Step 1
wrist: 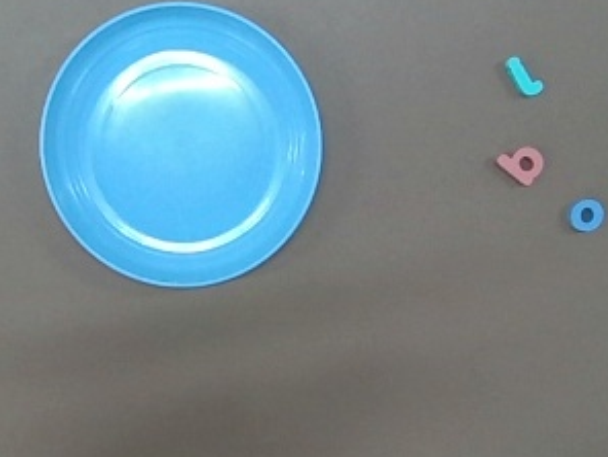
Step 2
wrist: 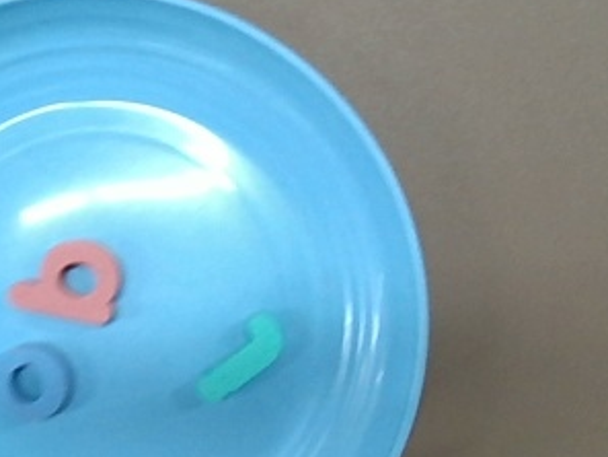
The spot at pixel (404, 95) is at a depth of 26.5cm.
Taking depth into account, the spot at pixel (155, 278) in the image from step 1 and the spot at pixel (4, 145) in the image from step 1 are 14.6cm apart.
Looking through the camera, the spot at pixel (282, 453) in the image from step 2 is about 25.1cm away.
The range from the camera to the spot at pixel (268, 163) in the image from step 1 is 58.6cm.
